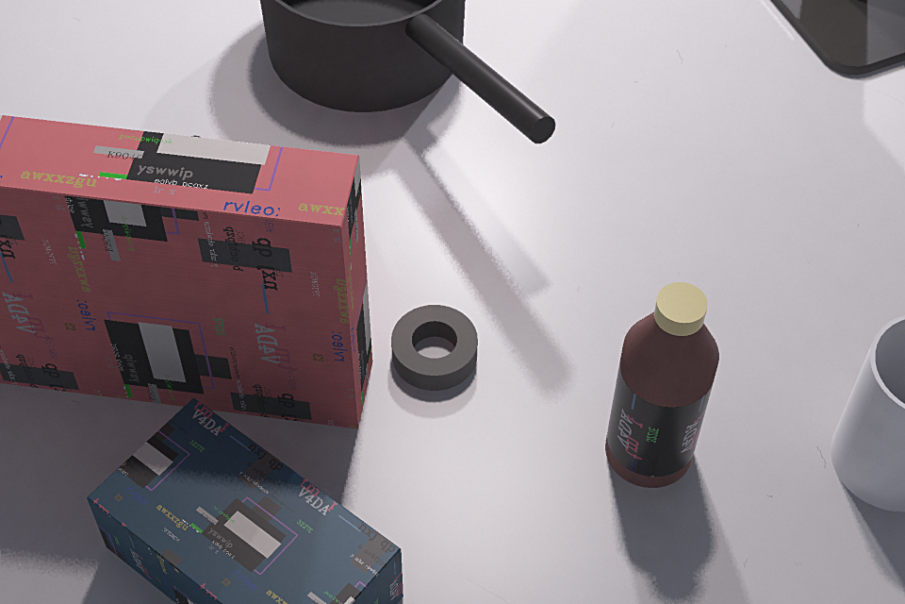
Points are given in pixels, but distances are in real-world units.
The distance of the spot at pixel <268, 205> from the spot at pixel <633, 84> is about 46.3 centimeters.
The bottle at <662, 390> lies at roughly 87.0 centimeters from the camera.
The distance of the bottle at <662, 390> from the box at <237, 524> is about 26.9 centimeters.
Between the box at <237, 524> and the spot at pixel <370, 367>, the object deeper in the scene is the spot at pixel <370, 367>.
The spot at pixel <84, 260> is at a depth of 87.5 centimeters.
Along the optical axis, the spot at pixel <423, 0> is offset behind the spot at pixel <268, 205> by 41.9 centimeters.
The depth of the spot at pixel <633, 84> is 118.9 centimeters.
